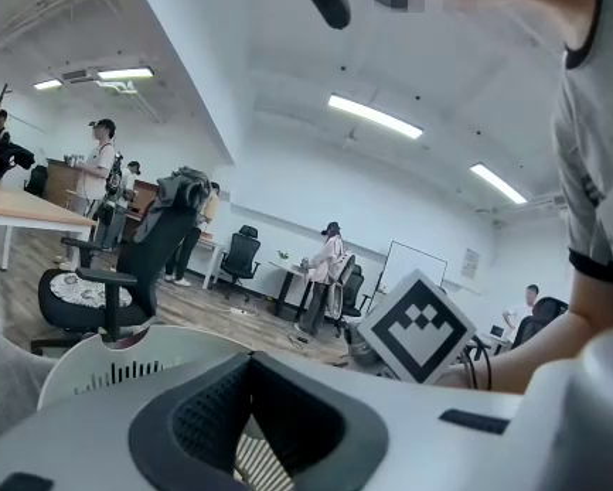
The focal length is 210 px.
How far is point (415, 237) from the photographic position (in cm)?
382.7

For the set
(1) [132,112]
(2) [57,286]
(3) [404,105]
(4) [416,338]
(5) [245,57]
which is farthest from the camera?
(1) [132,112]

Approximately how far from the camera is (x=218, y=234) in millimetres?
3317

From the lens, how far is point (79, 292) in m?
0.58

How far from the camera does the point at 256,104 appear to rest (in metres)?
3.11

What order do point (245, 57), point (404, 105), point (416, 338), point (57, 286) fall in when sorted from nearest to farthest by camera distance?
point (416, 338) < point (57, 286) < point (245, 57) < point (404, 105)

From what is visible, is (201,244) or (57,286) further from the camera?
(201,244)

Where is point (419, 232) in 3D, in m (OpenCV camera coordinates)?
(2.058, -0.234, 3.840)

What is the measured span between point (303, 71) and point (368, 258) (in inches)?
116.89

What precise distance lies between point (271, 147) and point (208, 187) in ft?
9.12

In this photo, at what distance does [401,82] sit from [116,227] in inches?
180.46

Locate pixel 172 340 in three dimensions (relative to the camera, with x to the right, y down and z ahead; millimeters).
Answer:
(-221, 164, 291)

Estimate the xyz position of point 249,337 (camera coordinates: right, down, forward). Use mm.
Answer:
(-521, 903, 1909)

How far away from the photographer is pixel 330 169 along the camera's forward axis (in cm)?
360.6

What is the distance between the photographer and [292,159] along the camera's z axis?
3.50 metres

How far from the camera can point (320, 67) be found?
2.33 metres

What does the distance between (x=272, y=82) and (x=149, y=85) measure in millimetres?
2101

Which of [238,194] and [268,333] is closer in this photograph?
[268,333]

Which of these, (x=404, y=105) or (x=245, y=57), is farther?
(x=404, y=105)

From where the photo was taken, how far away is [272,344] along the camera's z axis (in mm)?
1972

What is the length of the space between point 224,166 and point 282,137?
44.12 inches

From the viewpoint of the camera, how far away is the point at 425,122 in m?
2.79

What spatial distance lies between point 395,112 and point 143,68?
11.604 ft
